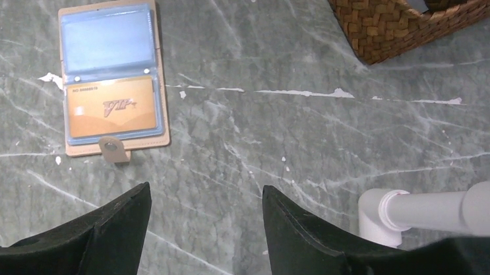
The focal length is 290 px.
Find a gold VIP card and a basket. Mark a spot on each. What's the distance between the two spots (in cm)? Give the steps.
Gold VIP card: at (110, 105), depth ≈ 28.4 cm
Basket: at (386, 28), depth ≈ 24.7 cm
Offset in the image plane ≈ 26.1 cm
Depth offset = 28.4 - 24.7 = 3.7 cm
Straight-line distance = √(offset in the image plane² + depth offset²) = √(26.1² + 3.7²) = 26.4 cm
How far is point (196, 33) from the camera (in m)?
0.302
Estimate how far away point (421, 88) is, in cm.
29.6
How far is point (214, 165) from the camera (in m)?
0.287
